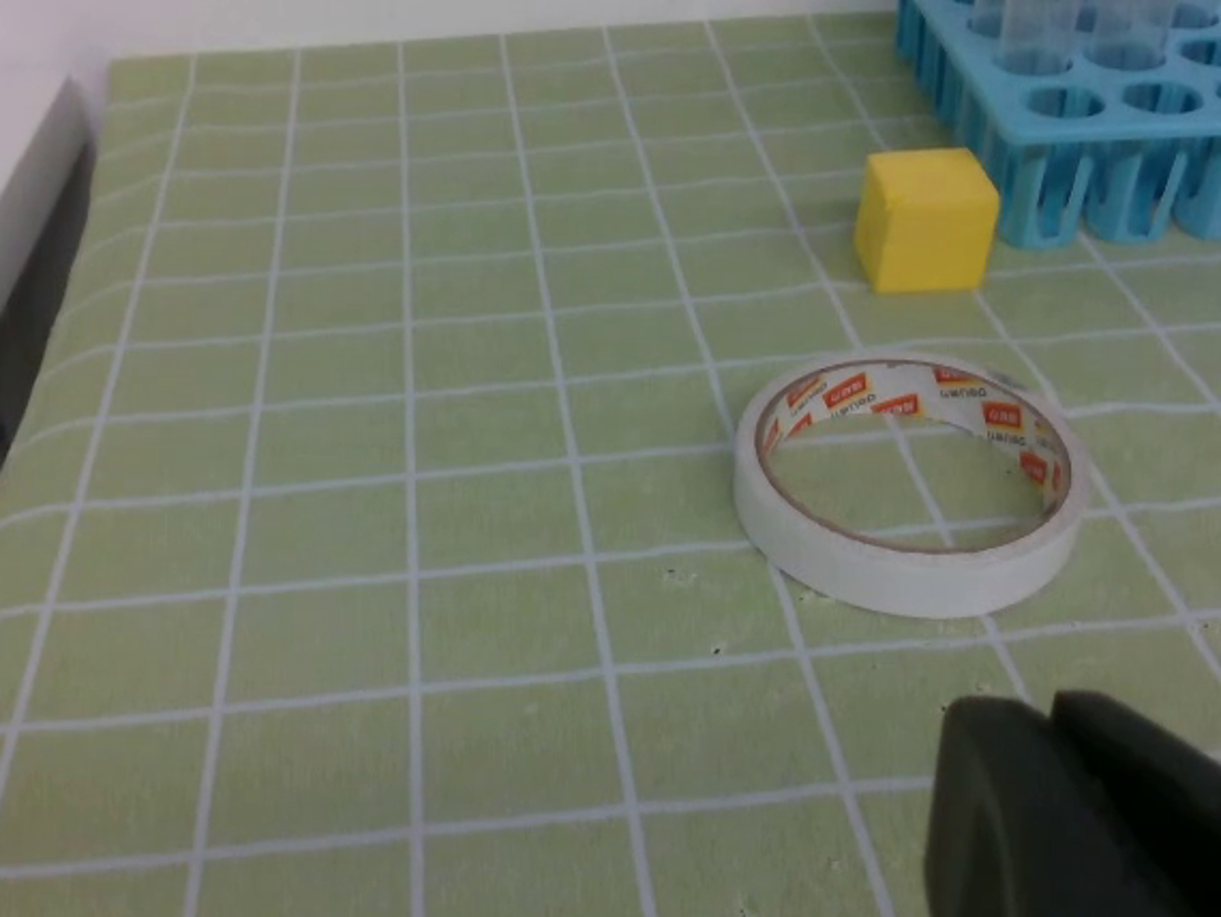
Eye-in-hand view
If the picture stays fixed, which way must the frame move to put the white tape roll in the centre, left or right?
right
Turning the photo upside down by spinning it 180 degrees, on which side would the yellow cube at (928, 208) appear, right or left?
left
